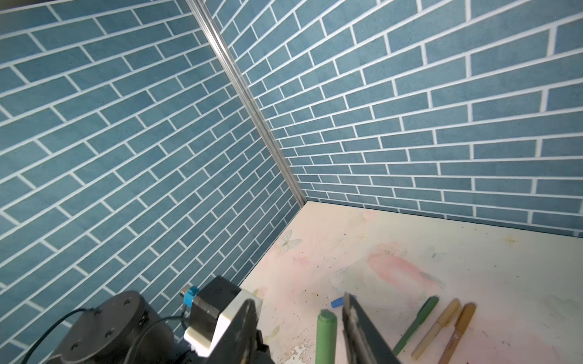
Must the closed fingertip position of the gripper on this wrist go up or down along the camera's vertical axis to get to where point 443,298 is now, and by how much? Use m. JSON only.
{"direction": "down", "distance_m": 0.160}

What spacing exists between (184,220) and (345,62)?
0.624 metres

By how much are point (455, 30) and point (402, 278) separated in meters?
0.476

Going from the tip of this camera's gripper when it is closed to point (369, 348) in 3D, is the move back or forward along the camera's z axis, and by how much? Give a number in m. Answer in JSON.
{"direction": "back", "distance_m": 0.030}

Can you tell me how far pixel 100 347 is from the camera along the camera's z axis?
0.493 feet

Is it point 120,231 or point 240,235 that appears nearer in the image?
point 120,231

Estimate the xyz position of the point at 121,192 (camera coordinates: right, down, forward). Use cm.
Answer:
(-46.5, 0.4, 54.3)

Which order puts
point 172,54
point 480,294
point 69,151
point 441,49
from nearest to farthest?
point 441,49
point 480,294
point 69,151
point 172,54

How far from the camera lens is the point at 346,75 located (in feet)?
1.638

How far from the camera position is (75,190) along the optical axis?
48.7cm

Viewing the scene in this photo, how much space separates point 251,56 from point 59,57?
446 mm

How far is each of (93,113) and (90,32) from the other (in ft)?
0.584

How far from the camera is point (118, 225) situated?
54.3cm

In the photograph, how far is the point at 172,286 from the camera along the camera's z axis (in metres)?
0.638

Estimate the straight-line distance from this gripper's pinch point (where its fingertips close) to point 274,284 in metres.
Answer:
0.623

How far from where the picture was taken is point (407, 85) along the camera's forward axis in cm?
43.1

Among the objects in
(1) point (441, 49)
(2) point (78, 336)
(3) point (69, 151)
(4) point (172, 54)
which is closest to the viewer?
(2) point (78, 336)

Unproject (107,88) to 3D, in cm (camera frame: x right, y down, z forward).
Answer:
(-47.5, -24.1, 51.6)

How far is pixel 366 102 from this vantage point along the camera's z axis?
20.05 inches

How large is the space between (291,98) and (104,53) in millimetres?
484

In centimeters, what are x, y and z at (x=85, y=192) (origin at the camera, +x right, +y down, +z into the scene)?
(-51.3, 0.3, 49.8)

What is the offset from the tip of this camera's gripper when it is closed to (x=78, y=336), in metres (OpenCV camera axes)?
(-0.174, 0.058, 0.069)

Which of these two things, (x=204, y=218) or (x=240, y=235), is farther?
(x=240, y=235)

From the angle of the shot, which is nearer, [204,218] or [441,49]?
[441,49]

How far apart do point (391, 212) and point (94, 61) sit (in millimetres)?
904

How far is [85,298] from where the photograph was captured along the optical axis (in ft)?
1.662

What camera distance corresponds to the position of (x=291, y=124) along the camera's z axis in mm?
723
